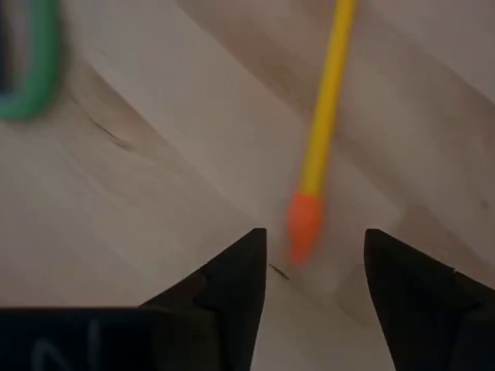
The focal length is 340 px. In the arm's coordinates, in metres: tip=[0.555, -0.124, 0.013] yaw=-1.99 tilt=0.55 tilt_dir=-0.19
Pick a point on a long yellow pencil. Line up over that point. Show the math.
Long yellow pencil: at (304, 223)
Where the gripper would land: (324, 246)
Offset right in the image: about -0.007 m
Offset up in the image: about 0.008 m
Image right, in the arm's axes = (cos(yaw), sin(yaw)) = (cos(-1.99), sin(-1.99)) = (-0.407, -0.913)
Image up, in the arm's axes = (-sin(yaw), cos(yaw)) = (0.913, -0.407)
Move = offset right * image right + offset up * image up = -0.007 * (-0.407, -0.913) + 0.008 * (0.913, -0.407) = (0.010, 0.003) m
New position = tip + move = (0.555, -0.124) + (0.010, 0.003) = (0.565, -0.121) m
Distance to move = sqrt(0.010^2 + 0.003^2) = 0.010 m
Lined up to begin with (within 0.02 m)? 0.010 < 0.02, so yes
